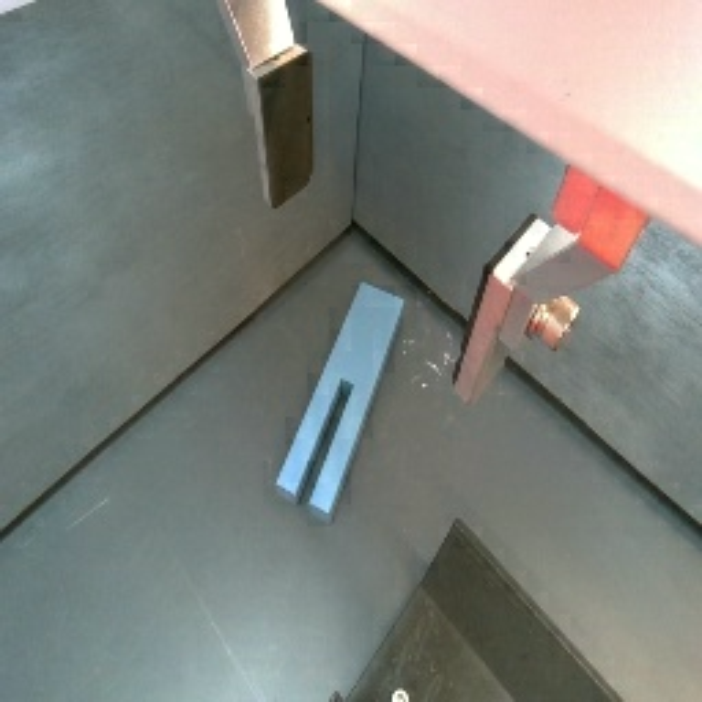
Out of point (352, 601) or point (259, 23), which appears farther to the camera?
point (352, 601)

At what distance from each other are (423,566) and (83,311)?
0.26 meters

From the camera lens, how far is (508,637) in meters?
0.23

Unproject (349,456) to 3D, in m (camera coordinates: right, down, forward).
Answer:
(0.005, 0.053, 0.294)

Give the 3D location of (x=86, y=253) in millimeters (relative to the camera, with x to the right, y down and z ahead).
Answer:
(-178, -52, 296)

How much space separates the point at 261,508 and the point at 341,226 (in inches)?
8.18

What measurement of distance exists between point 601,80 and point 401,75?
0.36 m

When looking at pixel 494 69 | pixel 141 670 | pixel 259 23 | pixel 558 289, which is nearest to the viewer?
pixel 494 69

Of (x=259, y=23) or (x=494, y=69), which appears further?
(x=259, y=23)

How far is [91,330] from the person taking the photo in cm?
30.0

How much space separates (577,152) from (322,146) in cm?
34.5

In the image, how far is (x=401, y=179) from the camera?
383 millimetres

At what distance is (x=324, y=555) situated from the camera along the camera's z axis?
278 millimetres

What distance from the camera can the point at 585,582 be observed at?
0.881 feet

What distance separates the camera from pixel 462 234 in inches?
13.97

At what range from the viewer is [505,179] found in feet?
1.11

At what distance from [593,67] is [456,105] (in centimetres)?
32.4

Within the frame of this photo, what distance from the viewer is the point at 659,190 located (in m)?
0.06

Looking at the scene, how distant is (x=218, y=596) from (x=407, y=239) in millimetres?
259

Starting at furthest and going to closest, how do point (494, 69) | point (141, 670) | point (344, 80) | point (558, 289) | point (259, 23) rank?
1. point (344, 80)
2. point (141, 670)
3. point (259, 23)
4. point (558, 289)
5. point (494, 69)

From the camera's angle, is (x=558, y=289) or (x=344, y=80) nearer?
(x=558, y=289)

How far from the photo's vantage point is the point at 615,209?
86 millimetres

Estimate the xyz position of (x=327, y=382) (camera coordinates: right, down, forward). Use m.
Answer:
(-0.011, 0.016, 0.320)
